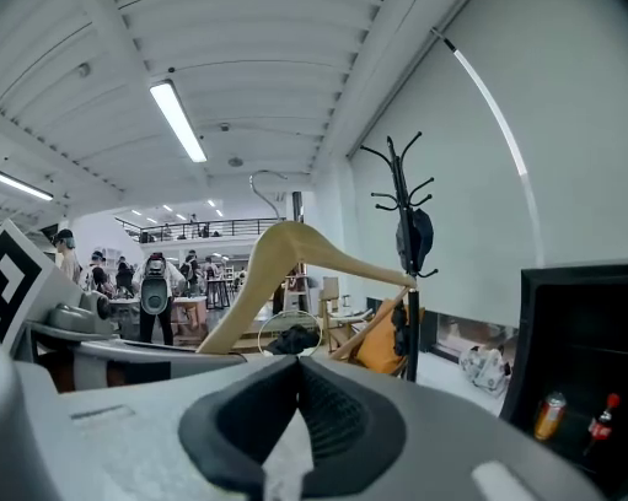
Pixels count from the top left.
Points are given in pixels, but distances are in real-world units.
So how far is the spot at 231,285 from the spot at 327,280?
around 104.2 inches
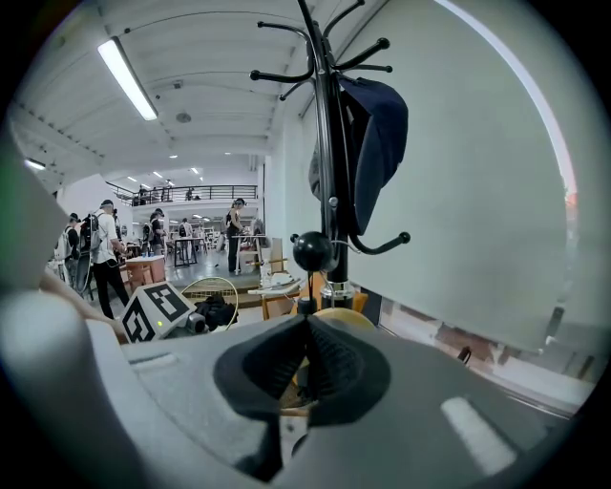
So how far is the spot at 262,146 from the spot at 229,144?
around 24.2 inches
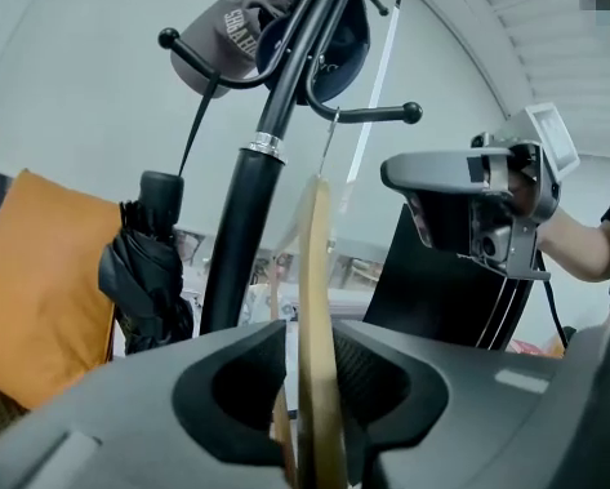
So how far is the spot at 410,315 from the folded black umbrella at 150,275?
around 24.3 inches
